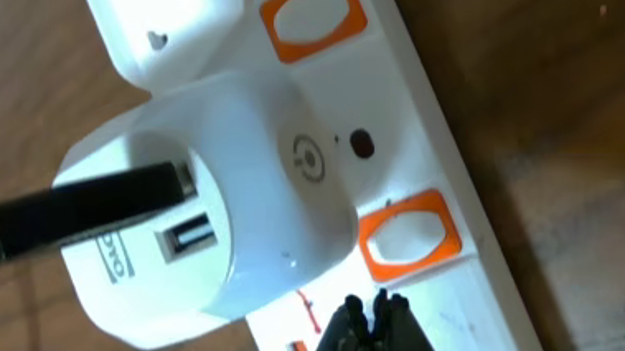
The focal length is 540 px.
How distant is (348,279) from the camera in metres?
0.13

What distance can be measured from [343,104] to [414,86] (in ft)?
0.06

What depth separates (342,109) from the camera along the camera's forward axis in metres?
0.12

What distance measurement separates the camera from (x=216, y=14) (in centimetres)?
12.8

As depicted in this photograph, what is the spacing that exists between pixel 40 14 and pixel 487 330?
7.36 inches

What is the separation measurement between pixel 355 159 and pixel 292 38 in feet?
0.10

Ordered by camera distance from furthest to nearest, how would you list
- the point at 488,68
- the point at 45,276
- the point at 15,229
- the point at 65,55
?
the point at 45,276 → the point at 65,55 → the point at 488,68 → the point at 15,229

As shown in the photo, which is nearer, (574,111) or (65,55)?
(574,111)

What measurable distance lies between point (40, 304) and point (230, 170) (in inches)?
7.20

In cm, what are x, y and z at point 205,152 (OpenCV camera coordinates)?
(-1.9, -0.4, 9.6)

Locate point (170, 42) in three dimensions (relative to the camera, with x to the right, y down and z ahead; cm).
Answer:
(-3.5, -3.4, 13.7)

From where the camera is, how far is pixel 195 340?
195mm

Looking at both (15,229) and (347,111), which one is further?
(347,111)

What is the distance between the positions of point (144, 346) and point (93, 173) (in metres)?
0.04

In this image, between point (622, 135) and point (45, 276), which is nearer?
point (622, 135)

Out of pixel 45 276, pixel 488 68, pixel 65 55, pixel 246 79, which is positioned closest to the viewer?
pixel 246 79

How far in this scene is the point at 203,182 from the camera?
9.7 cm

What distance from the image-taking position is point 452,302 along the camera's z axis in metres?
0.12

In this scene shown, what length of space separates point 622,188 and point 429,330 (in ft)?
0.18

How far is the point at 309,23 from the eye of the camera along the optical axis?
0.398ft

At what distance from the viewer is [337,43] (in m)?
0.12

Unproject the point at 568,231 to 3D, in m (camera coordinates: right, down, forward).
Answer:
(0.061, 0.013, 0.123)

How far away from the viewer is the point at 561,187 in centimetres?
12.2
